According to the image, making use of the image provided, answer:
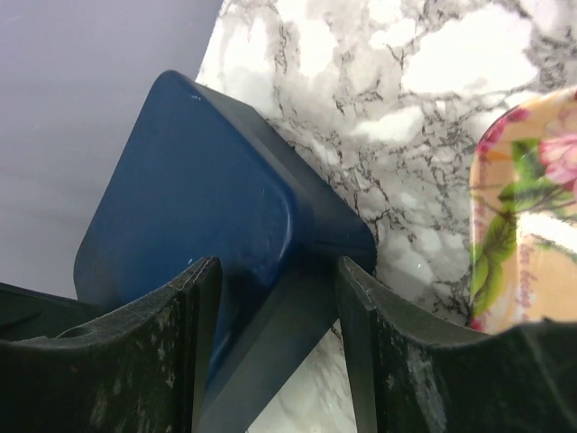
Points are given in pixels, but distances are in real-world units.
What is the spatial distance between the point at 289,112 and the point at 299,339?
0.474 ft

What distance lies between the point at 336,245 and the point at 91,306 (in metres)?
0.15

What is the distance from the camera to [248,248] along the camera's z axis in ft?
0.47

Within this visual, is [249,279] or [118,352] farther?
[249,279]

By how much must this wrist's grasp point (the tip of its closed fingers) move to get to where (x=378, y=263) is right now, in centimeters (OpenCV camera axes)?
(4.8, 0.2, 2.1)

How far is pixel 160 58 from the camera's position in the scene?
368 mm

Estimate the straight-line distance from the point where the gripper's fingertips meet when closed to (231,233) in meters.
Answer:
0.02

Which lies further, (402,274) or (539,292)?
(402,274)

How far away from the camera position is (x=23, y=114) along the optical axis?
0.33 metres

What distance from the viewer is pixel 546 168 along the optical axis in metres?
0.12

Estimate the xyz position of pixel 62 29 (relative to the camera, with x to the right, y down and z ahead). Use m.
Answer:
(-0.206, -0.171, 0.315)

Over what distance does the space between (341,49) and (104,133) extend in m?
0.28

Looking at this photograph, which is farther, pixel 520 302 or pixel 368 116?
pixel 368 116

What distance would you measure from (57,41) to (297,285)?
335 mm

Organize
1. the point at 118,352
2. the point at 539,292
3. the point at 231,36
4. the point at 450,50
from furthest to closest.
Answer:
the point at 231,36 → the point at 450,50 → the point at 539,292 → the point at 118,352

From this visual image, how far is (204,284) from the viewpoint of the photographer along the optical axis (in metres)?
0.12

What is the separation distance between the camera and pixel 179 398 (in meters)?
0.09

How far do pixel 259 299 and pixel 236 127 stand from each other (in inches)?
3.22

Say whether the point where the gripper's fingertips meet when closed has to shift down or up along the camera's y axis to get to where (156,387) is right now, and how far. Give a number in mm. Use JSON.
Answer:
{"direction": "down", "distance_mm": 18}

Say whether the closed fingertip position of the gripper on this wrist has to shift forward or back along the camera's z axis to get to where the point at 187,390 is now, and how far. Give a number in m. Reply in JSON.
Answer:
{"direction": "back", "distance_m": 0.050}

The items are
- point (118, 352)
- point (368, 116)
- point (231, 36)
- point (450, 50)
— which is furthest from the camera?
point (231, 36)

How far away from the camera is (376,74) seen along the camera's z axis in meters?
0.19

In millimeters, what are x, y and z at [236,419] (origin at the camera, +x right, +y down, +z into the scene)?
(-30, 110, 193)

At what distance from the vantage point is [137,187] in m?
0.23

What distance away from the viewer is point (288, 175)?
5.82 inches

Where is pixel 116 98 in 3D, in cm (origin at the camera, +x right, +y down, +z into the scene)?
(-18.1, -12.4, 36.3)

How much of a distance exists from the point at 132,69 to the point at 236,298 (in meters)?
0.32
